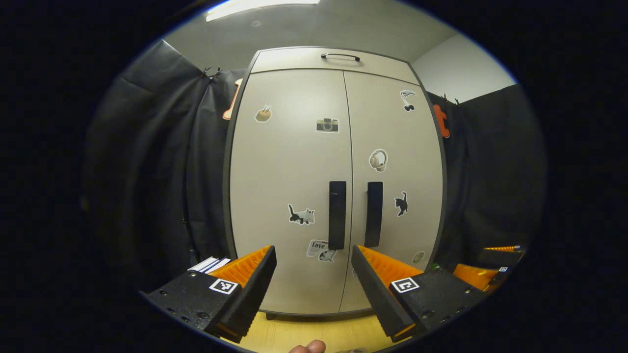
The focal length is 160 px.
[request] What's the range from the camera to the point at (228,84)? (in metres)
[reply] approx. 0.653 metres
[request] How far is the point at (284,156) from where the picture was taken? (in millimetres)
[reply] approx. 288 millimetres
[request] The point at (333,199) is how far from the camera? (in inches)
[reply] approx. 10.1 inches
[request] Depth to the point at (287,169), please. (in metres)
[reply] approx. 0.287 metres
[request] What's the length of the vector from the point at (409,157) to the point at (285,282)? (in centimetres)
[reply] approx. 41.6 centimetres
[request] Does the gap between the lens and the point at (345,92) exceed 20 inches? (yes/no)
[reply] no
